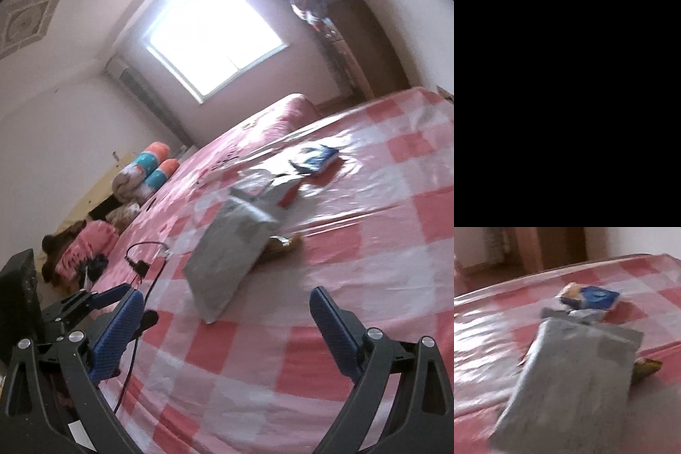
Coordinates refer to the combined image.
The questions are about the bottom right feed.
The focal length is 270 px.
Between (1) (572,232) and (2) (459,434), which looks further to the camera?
(1) (572,232)

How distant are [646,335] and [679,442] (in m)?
0.143

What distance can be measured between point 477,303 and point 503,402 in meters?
0.217

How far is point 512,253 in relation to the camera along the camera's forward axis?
7.437ft

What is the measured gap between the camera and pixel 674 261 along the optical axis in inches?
18.93

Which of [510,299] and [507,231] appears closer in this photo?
[510,299]

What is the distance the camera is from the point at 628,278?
430mm

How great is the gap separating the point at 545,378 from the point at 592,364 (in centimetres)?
3.9

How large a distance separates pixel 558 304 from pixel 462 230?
2.328 meters

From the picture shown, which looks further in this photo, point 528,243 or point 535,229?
point 528,243

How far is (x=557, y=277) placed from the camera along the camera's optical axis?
44.1cm

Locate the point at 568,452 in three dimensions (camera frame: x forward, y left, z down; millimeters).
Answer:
(172, -1, 76)

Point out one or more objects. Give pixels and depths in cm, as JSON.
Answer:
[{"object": "flat grey plastic mailer bag", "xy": [572, 402], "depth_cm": 19.0}]

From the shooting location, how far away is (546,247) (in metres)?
1.566

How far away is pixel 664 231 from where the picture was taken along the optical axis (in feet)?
3.186

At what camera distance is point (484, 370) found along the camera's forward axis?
27.0cm

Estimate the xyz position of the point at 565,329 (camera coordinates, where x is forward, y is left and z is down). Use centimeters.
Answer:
(23.4, 0.2, -1.0)

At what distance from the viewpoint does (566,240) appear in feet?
5.228
